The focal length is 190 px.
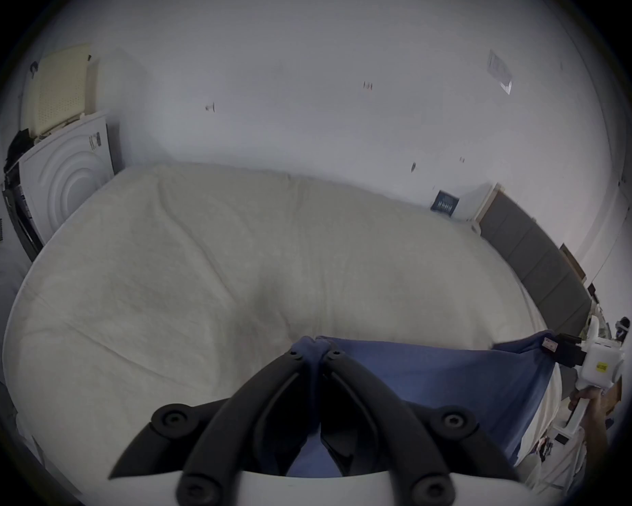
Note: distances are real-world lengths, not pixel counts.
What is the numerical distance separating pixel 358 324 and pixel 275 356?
0.532ft

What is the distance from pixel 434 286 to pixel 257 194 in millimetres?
600

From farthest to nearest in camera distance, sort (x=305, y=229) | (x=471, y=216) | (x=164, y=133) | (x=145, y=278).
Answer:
(x=471, y=216)
(x=164, y=133)
(x=305, y=229)
(x=145, y=278)

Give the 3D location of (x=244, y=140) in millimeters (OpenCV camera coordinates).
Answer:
(-314, -501, 732)

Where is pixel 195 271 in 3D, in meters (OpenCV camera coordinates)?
(-0.234, 0.036, 0.329)

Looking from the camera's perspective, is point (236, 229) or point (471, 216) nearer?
point (236, 229)

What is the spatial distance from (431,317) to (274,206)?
20.49 inches

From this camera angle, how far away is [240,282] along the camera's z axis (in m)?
0.343

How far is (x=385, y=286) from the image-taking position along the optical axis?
430 mm

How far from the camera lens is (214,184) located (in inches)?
23.00

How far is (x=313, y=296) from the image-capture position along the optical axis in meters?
0.363

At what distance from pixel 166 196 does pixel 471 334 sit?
964 mm

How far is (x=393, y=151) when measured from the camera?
78.4 cm

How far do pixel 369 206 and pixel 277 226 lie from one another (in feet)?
1.327

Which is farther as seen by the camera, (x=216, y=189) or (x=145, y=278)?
(x=216, y=189)

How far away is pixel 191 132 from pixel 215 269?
775mm

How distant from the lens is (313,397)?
85mm

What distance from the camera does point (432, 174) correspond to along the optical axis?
849 mm

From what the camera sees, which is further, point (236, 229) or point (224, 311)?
point (236, 229)

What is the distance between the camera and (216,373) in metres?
0.221

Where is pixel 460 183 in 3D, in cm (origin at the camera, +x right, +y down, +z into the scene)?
(82.7, -39.8, 87.0)

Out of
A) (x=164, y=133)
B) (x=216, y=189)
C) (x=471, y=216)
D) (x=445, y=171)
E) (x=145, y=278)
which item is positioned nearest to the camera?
(x=145, y=278)

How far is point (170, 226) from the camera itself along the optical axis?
0.396 m
